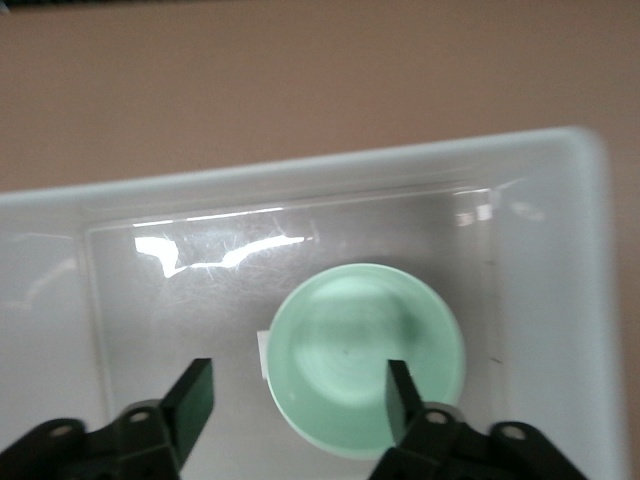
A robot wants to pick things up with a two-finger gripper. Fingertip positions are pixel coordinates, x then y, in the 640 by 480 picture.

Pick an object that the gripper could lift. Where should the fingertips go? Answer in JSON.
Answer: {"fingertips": [[272, 408], [311, 381]]}

